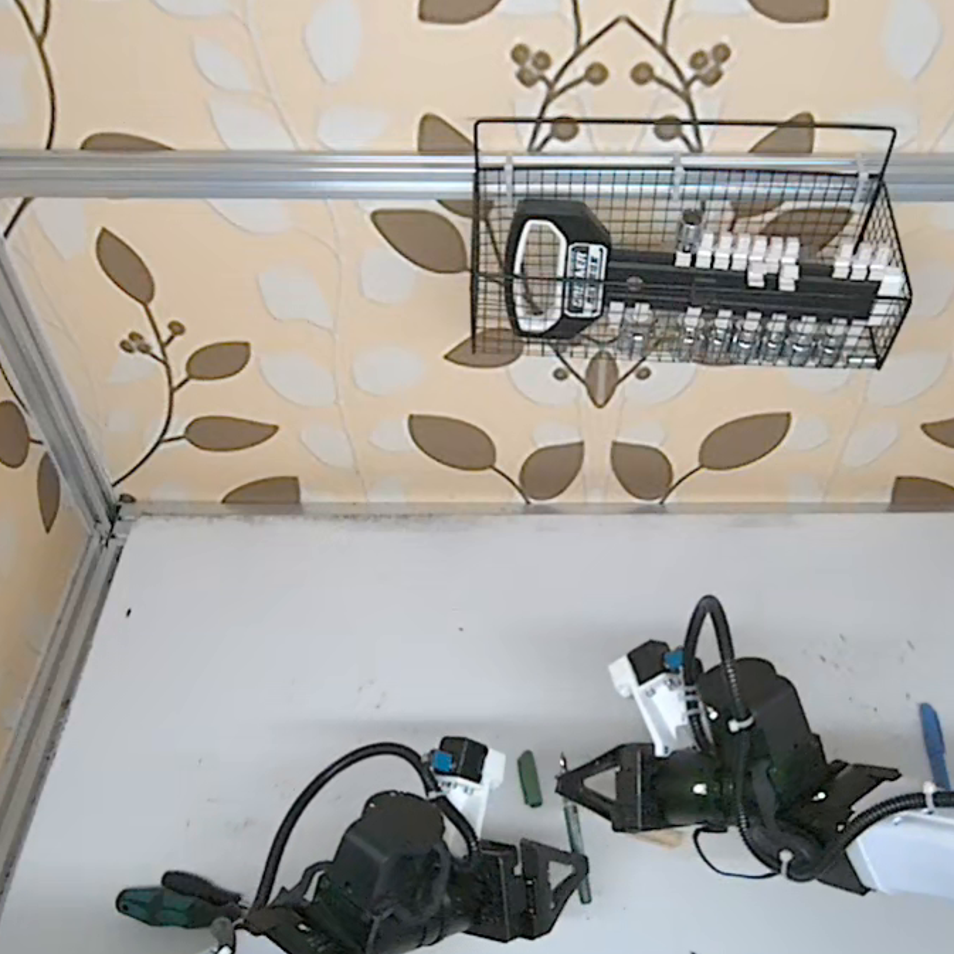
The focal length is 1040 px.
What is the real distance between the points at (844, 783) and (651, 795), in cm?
14.5
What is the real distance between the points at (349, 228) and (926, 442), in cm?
67.3
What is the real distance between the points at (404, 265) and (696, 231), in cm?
33.1
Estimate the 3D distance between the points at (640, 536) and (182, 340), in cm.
54.8
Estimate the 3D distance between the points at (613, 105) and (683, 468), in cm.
43.0
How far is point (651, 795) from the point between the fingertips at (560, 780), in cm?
10.8
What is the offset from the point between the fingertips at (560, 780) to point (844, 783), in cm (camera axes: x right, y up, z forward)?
19.2, 2.2, -15.5
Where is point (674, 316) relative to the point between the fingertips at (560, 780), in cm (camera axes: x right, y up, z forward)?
9.3, 38.4, -1.7
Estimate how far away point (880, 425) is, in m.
1.168
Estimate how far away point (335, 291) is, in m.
1.033
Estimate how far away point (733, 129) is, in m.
0.906
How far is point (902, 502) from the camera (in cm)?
124.4
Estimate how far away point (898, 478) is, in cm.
122.2
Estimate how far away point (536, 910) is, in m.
0.755
